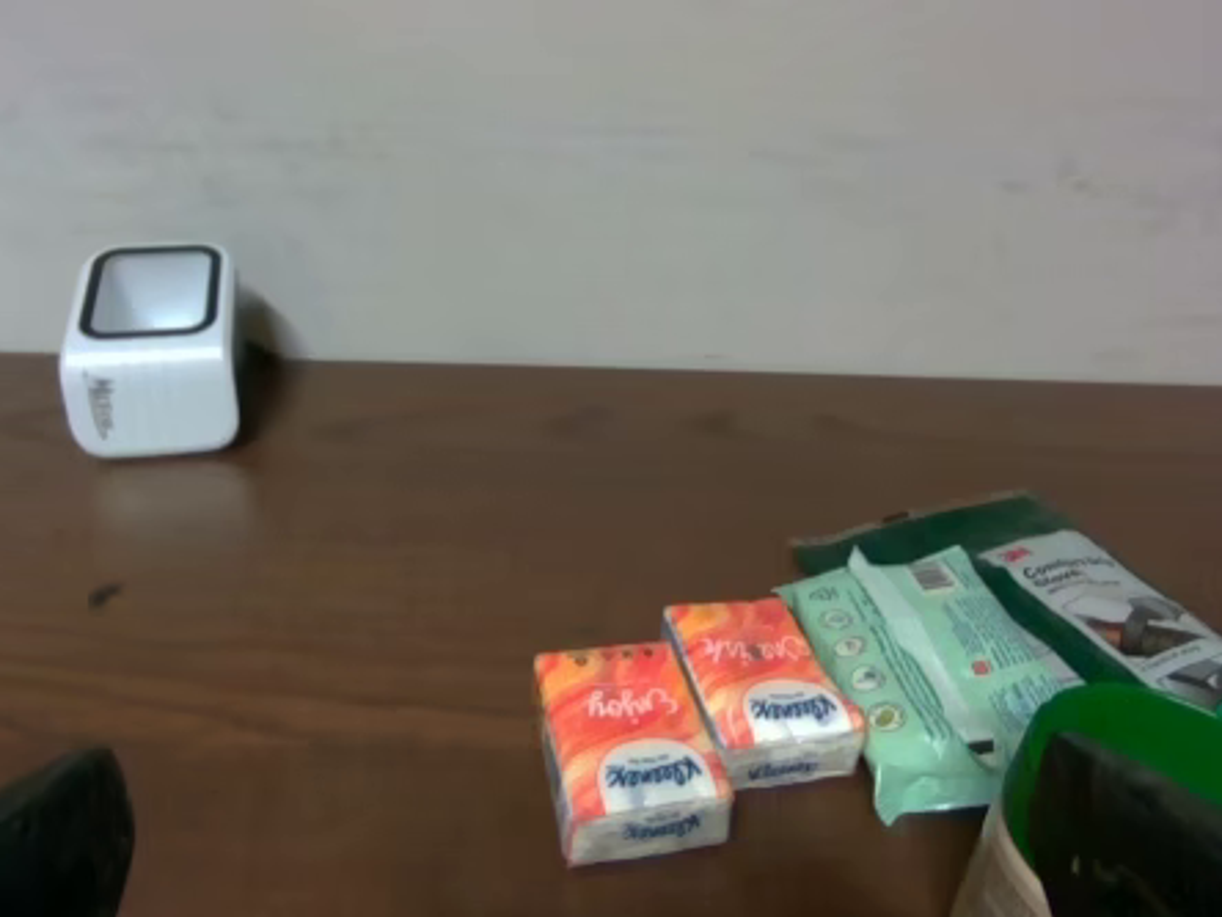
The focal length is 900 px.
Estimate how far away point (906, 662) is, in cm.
33.0
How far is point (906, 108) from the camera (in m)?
0.536
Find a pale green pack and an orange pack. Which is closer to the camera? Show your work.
Pale green pack: at (948, 676), depth: about 32.3 cm
Orange pack: at (637, 772), depth: about 28.0 cm
Comparison: 28.0 < 32.3
Answer: orange pack
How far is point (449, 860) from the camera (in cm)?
28.3
